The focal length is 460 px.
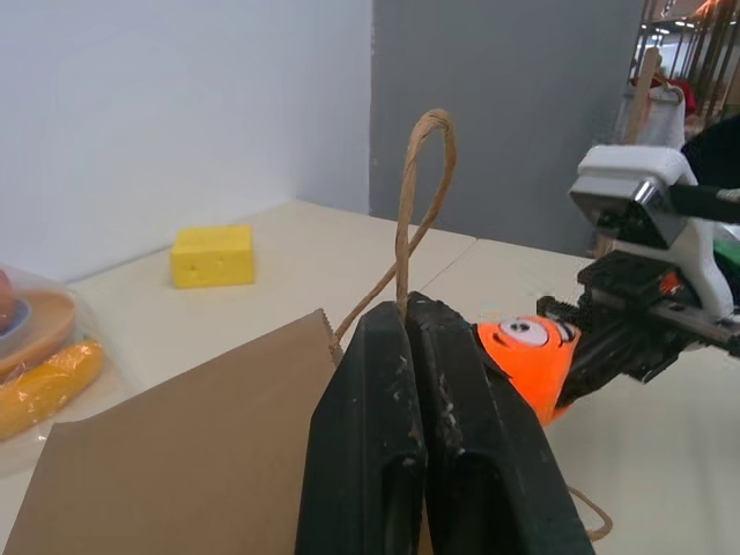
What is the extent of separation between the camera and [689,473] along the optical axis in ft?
1.013

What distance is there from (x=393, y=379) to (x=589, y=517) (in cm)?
28.0

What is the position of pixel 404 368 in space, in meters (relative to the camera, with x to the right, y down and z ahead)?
(0.005, 0.013, 0.067)

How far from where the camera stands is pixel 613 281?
0.208 meters

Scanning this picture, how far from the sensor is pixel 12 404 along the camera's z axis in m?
0.333

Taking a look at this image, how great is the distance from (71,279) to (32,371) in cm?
26.4

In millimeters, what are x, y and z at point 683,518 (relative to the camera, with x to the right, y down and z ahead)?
(193, 147, 278)

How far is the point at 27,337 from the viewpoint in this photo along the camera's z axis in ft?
1.217

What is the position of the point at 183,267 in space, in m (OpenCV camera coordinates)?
(-0.226, -0.016, 0.547)

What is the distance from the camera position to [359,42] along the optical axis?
2.988 ft

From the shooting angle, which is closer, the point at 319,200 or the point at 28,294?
the point at 28,294

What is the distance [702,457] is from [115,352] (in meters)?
0.492

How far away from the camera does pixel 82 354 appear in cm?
38.8

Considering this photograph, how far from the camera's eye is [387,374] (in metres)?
0.066

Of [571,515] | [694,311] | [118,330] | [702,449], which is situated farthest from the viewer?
[118,330]

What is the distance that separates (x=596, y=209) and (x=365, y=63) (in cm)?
86.5

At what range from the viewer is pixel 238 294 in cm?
53.4

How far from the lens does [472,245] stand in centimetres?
66.8

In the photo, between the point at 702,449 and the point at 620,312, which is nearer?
the point at 620,312

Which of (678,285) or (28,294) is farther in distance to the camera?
(28,294)

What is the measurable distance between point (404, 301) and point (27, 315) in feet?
1.448

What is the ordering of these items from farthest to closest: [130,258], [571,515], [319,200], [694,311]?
[319,200]
[130,258]
[694,311]
[571,515]

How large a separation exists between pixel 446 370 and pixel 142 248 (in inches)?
26.41
